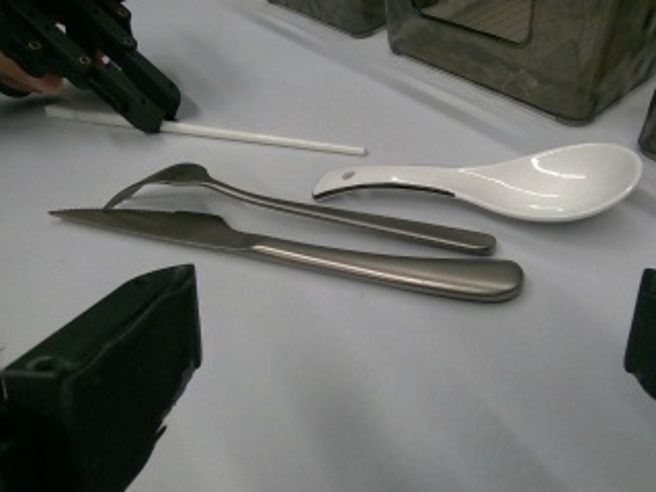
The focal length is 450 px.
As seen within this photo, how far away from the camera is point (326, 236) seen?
19.3 centimetres

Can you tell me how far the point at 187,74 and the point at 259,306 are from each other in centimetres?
23.5

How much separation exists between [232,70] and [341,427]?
0.898ft

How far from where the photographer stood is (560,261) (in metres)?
0.158

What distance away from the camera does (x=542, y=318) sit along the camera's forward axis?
145mm

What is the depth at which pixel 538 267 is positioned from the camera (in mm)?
159

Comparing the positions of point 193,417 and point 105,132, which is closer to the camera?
point 193,417

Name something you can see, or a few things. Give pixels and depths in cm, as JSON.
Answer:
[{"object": "spoon", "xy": [525, 179], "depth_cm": 17.6}]

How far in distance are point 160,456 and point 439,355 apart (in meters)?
0.094

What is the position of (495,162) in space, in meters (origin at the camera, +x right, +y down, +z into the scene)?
(0.078, -0.039, 0.202)

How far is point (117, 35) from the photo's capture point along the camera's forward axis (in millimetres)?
277

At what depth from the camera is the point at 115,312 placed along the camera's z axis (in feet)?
0.228

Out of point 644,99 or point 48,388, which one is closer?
point 48,388

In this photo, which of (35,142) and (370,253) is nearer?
(370,253)

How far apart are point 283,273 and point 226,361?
42mm

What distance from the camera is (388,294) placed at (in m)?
0.167

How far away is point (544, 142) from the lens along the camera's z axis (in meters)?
0.204

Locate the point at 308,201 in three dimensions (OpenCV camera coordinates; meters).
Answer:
(-0.009, -0.021, 0.213)
